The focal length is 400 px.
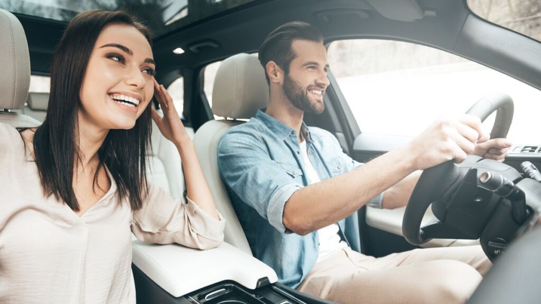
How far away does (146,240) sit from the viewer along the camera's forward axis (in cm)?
114

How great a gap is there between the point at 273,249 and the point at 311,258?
0.38 ft

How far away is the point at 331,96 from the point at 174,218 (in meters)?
0.96

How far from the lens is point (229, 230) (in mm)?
1237

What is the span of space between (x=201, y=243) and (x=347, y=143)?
89 centimetres

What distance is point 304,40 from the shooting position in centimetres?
135

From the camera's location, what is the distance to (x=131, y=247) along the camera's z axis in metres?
1.05

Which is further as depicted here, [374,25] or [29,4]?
[29,4]

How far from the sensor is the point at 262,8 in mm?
1513

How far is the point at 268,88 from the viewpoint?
4.60 feet

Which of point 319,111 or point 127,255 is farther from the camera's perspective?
point 319,111

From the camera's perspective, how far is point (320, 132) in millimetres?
1499

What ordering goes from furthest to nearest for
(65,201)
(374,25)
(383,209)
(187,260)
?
(383,209) > (374,25) > (187,260) > (65,201)

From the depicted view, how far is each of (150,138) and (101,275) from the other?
405 mm

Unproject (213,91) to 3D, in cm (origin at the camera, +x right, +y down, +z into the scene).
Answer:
(-20, -22, 145)

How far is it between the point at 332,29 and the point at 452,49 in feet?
1.47

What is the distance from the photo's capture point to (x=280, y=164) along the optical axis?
3.94 ft

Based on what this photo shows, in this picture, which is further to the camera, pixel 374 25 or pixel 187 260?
pixel 374 25

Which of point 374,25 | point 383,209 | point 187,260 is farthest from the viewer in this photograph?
point 383,209

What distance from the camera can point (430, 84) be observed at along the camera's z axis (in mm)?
1347

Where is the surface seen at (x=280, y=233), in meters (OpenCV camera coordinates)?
(0.03, 0.24, 1.18)

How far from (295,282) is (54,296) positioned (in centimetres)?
63

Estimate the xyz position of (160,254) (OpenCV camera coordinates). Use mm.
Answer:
(-298, 277, 1095)
